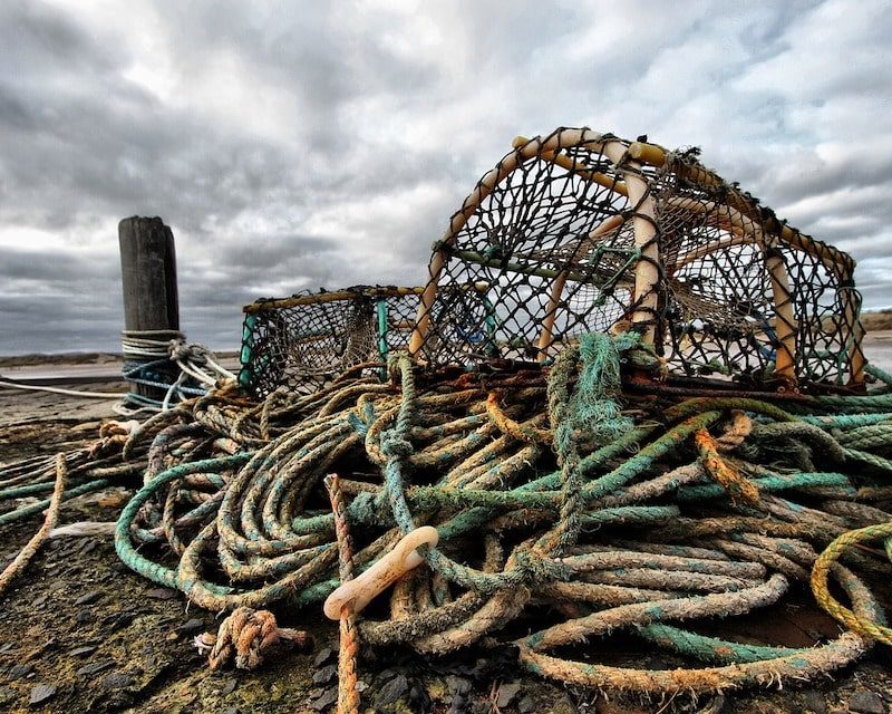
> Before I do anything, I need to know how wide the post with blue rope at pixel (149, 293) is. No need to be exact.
My estimate is 0.2 m.
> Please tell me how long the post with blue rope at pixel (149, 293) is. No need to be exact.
It's about 0.7 m long.
